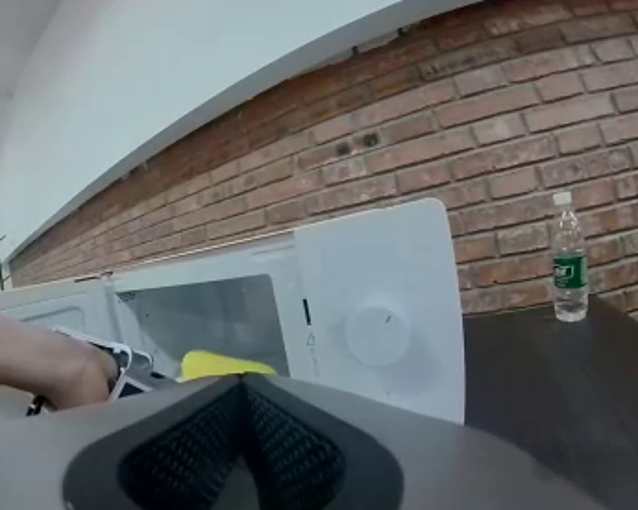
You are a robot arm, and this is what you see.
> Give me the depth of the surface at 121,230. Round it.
Seen from the camera, the surface at 121,230 lies at a depth of 104 cm.
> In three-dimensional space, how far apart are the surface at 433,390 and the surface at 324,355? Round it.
A straight line from the surface at 433,390 to the surface at 324,355 would be 7 cm long.
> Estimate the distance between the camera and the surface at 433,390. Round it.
From where the picture was taken, the surface at 433,390 is about 17 cm away.
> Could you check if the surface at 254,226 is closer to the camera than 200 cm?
Yes.
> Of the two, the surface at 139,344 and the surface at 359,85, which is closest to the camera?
When the surface at 139,344 and the surface at 359,85 are compared by distance to the camera, the closer is the surface at 139,344.
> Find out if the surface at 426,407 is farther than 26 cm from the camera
No.
